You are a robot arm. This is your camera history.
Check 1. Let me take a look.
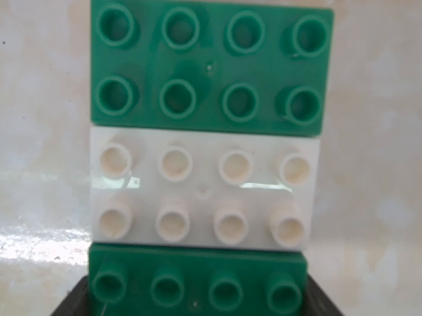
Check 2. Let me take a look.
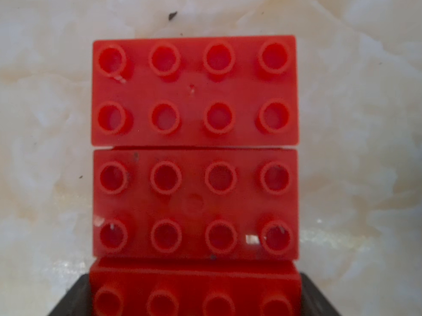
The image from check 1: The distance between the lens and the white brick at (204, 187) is 3.1 inches.
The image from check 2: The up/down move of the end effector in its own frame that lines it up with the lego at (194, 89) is 2.4 inches up.
